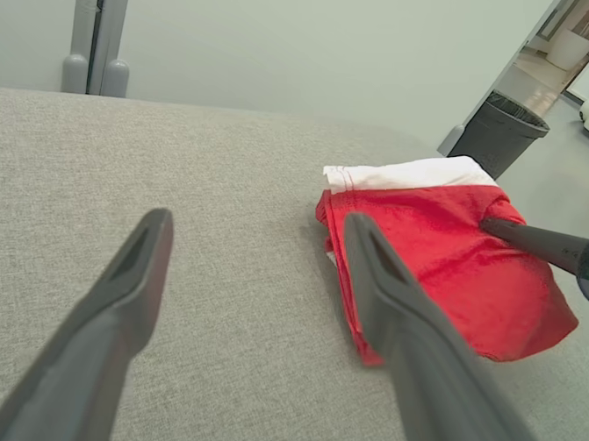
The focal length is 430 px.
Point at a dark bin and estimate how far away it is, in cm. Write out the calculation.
Location: (496, 133)
Endpoints: (470, 119), (519, 155)
Size in the image = sqrt((519 - 470)^2 + (155 - 119)^2) = 61 px
Real size: about 18.5 cm
Distance from the camera = focal length * real size / size in the image = 430 * 18.5 / 61 = 130.4 cm
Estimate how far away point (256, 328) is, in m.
0.264
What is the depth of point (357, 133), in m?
0.565
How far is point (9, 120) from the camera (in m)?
0.338
